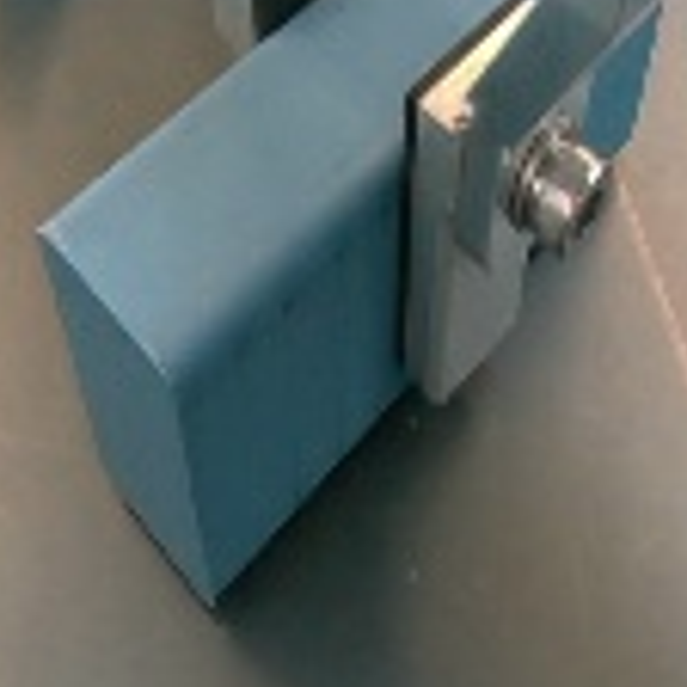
> So how far away from us is the spot at (272, 585) in this picture? I need it in mm.
136
> Is the spot at (119, 125) further away from the camera than the spot at (506, 671)?
yes
> The spot at (395, 506) or the spot at (683, 174): which one is farther away from the camera?
spot at (683, 174)
> camera to the spot at (236, 610) distance pls
I need it in mm.
134
